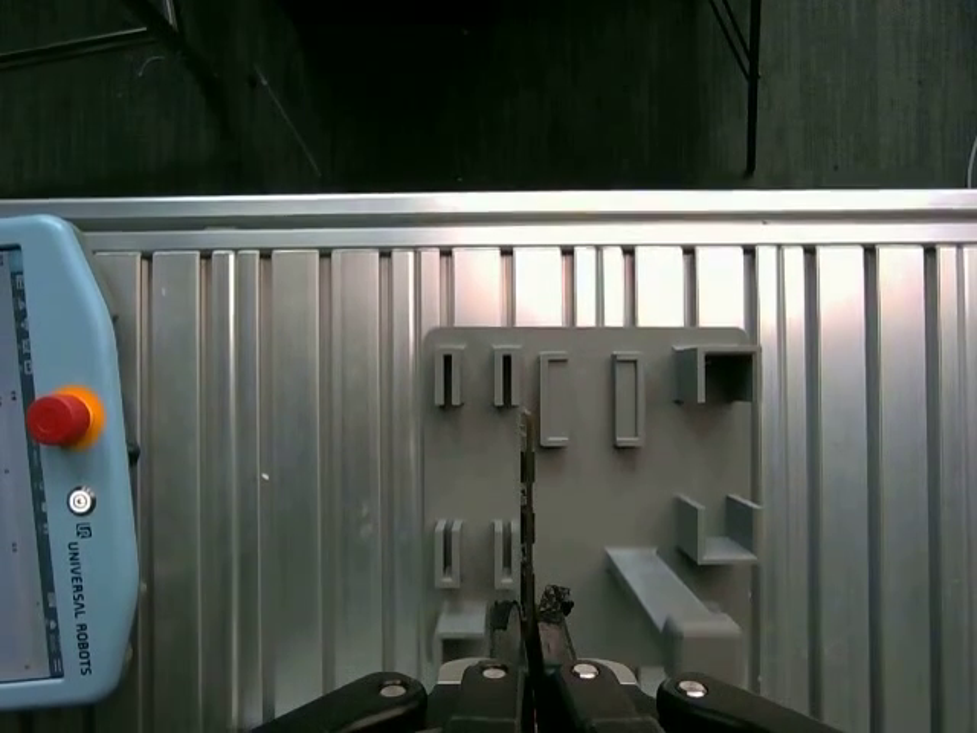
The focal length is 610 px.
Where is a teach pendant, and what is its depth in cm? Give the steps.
Location: (54, 506)
Edge pixels: (69, 223), (69, 704)
Apparent span = 704 - 223 = 481 px
Real span ≈ 28.6 cm
Distance from the camera = focal length · real span / apparent span = 610 · 28.6 / 481 = 36.3 cm
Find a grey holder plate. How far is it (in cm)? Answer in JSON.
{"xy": [588, 460], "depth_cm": 38.3}
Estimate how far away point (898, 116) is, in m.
1.208
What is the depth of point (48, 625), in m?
0.360
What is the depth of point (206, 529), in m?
0.392
